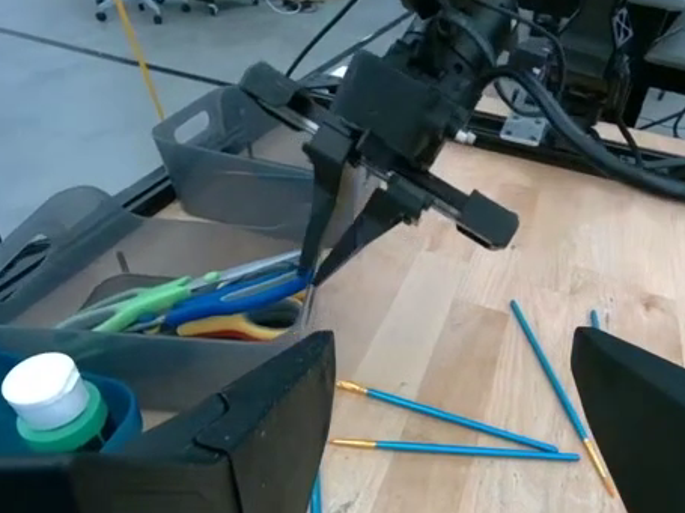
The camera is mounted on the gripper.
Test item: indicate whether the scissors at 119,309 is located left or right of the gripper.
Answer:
Left.
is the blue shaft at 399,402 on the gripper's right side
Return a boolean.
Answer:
False
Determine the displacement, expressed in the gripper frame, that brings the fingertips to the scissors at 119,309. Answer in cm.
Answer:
Left 20.1 cm; down 8.6 cm; forward 19.4 cm.
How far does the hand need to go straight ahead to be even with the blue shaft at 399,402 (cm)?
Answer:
Around 18.0 cm.
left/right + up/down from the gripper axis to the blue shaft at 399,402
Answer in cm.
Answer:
Left 1.5 cm; down 14.8 cm.
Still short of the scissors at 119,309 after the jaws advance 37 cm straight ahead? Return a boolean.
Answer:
False
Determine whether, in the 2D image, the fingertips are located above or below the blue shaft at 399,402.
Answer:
Above.
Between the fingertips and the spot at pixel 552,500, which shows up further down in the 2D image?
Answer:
The spot at pixel 552,500.
